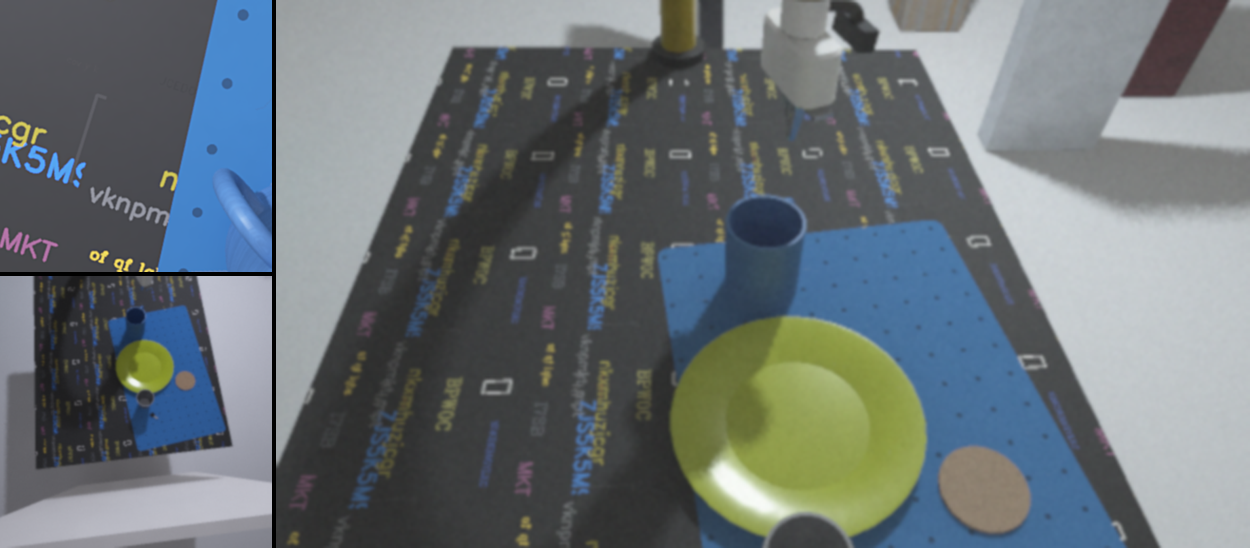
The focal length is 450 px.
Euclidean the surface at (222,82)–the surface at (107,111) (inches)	3
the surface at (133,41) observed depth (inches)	10
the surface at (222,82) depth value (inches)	10
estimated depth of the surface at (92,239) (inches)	11
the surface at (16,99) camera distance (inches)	11
